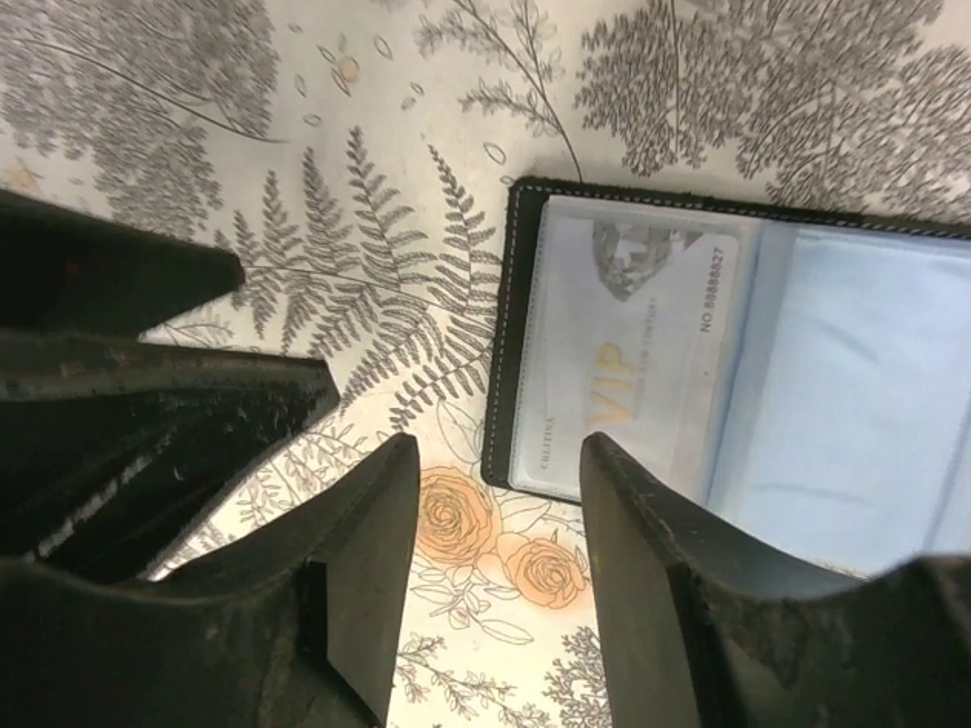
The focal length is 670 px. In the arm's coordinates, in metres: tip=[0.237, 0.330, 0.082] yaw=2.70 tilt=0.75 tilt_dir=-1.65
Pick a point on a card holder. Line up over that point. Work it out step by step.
Card holder: at (814, 357)
Where the gripper would land: (567, 386)
Offset right in the picture: about 0.071 m
Offset up in the picture: about 0.014 m
Picture right, in the arm's axes = (cos(yaw), sin(yaw)) = (cos(2.70), sin(2.70)) = (-0.904, 0.427)
Picture up, in the arm's axes = (-sin(yaw), cos(yaw)) = (-0.427, -0.904)
Move = offset right * picture right + offset up * picture up = 0.071 * (-0.904, 0.427) + 0.014 * (-0.427, -0.904) = (-0.070, 0.018) m
New position = tip + move = (0.237, 0.330) + (-0.070, 0.018) = (0.167, 0.348) m
Length of the move = sqrt((-0.070)^2 + 0.018^2) = 0.072 m
Lined up before the move (within 0.02 m)? 0.072 >= 0.02, so no
